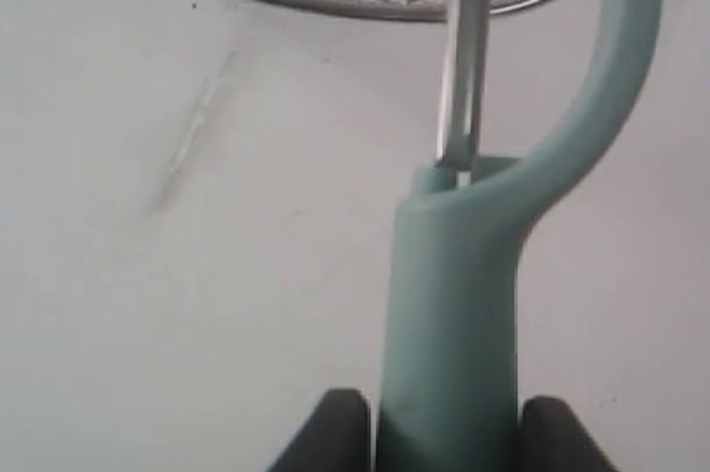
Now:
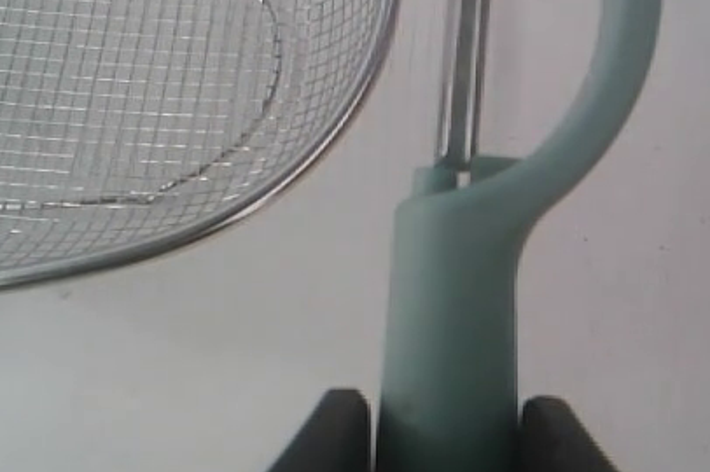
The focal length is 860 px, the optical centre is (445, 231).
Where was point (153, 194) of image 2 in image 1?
[403, 1]
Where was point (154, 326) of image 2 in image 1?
[384, 98]
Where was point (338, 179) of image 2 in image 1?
[539, 26]
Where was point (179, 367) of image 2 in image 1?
[398, 134]
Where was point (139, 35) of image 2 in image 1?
out of view
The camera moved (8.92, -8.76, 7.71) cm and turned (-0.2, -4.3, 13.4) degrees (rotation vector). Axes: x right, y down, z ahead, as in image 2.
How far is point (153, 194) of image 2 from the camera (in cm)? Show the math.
In image 1: (403, 1)
Lens distortion: small
Without the rotation = (403, 1) rotated by (0.2, 4.3, -13.4) degrees = (415, 7)
Shift in x = 415 − 153 = 262 px
Pixels from centre = 415 − 445 = -30 px
Depth = (focal length × move right − pixels from centre × move ahead) / shift = (860 × 8.92 − (-30) × 7.71) / 262 = (7671.2 − (-231.3)) / 262 = 7902.5 / 262 = 30.2 cm
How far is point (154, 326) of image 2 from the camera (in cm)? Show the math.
In image 1: (384, 98)
Lens distortion: small
Without the rotation = (384, 98) rotated by (0.2, 4.3, -13.4) degrees = (419, 106)
Shift in x = 419 − 154 = 265 px
Pixels from centre = 419 − 445 = -26 px
Depth = (focal length × move right − pixels from centre × move ahead) / shift = (860 × 8.92 − (-26) × 7.71) / 265 = (7671.2 − (-200.46)) / 265 = 7871.66 / 265 = 29.7 cm
